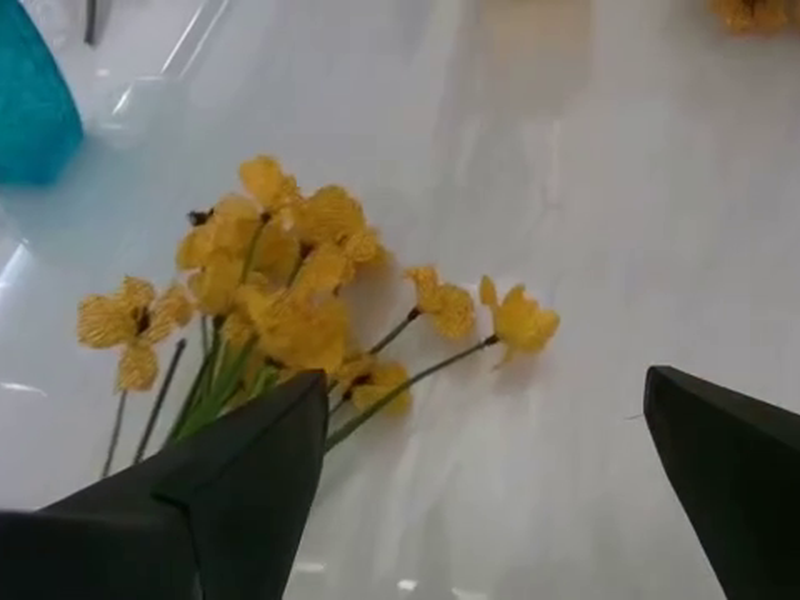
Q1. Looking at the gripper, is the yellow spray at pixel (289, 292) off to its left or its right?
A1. left

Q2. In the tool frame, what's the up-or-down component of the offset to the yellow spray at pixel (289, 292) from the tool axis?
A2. up: 5 millimetres

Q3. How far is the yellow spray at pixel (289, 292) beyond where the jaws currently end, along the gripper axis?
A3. 52 millimetres

